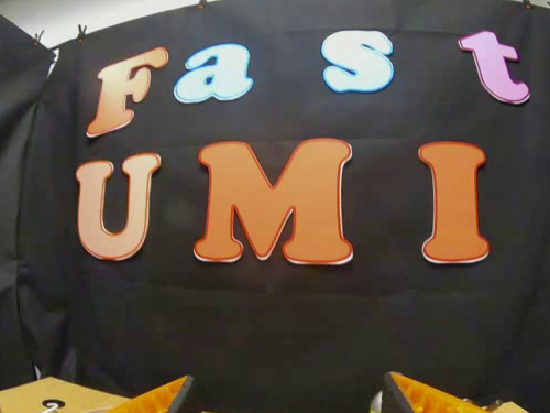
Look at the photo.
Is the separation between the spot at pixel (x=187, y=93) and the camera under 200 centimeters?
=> Yes.
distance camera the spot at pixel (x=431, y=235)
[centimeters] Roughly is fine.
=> About 71 centimeters.
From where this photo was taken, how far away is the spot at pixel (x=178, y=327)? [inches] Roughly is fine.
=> About 33 inches.
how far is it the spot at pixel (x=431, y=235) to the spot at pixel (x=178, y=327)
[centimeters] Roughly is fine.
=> About 65 centimeters.
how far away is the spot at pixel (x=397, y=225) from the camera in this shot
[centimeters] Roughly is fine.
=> About 73 centimeters.
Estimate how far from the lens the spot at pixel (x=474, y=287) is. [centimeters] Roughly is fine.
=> About 67 centimeters.
